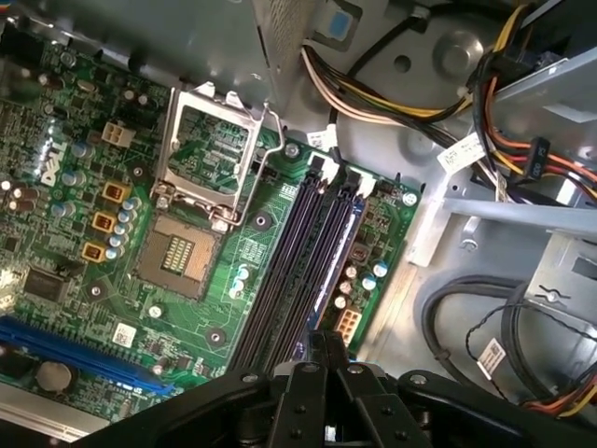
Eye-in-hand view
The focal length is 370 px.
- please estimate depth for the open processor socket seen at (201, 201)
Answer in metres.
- 0.202 m
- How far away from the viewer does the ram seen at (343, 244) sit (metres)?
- 0.185 m
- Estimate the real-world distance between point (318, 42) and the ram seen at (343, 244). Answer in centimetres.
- 11.6 cm
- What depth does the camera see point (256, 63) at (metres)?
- 0.121 m
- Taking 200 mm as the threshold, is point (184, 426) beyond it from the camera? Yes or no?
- no
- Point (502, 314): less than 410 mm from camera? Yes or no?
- yes
